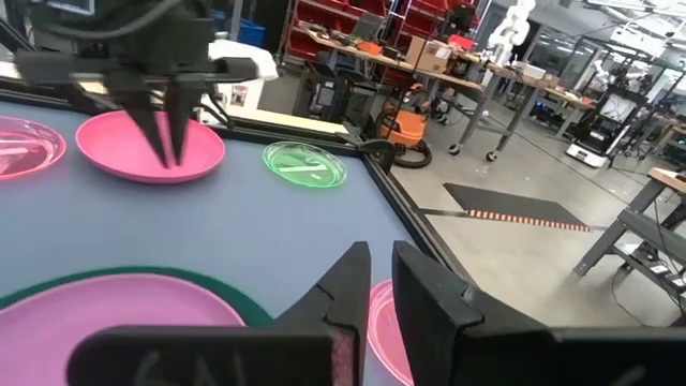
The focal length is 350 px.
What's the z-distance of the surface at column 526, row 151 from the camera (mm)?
4393 millimetres

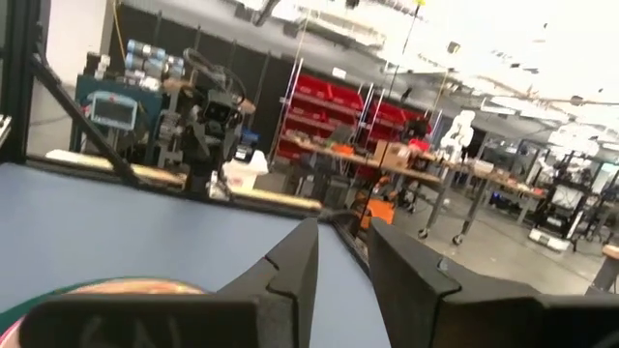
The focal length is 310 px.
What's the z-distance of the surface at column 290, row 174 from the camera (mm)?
3104 millimetres

